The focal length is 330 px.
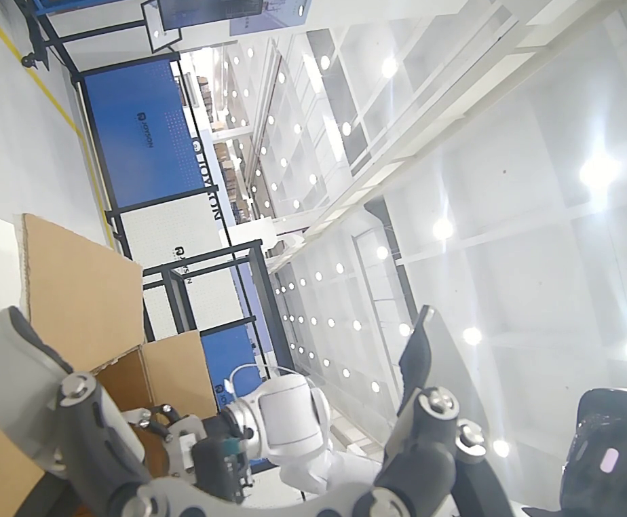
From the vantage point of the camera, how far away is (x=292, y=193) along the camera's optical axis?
6.536 metres

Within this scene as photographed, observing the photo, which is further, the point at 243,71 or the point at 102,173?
the point at 243,71

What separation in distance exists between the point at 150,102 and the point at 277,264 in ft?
14.376

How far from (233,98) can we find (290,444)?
240.95 inches

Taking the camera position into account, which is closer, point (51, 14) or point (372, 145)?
point (51, 14)

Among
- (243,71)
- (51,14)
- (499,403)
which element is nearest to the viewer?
(51,14)

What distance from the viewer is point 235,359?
9.719 ft

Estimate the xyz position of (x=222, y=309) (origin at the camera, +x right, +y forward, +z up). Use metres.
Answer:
(-0.866, 3.028, -0.482)

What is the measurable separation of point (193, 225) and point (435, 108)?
350.4 centimetres

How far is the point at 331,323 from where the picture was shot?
712.2 cm

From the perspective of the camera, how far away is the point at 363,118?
571.0 centimetres

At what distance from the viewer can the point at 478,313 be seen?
4.912m

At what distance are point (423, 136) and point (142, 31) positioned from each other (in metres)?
3.775

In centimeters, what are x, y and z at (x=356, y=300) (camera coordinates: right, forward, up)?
(86.3, 673.3, -86.3)

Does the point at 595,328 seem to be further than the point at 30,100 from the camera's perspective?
Yes

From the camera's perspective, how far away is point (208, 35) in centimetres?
324.2

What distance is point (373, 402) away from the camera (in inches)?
252.26

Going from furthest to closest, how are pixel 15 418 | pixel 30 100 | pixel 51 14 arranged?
pixel 51 14
pixel 30 100
pixel 15 418

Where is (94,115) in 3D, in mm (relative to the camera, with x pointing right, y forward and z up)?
(-2094, 2949, 1401)

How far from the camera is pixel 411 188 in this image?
18.689ft

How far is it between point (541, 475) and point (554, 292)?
2.452m

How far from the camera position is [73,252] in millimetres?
235

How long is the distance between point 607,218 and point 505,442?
3136 millimetres
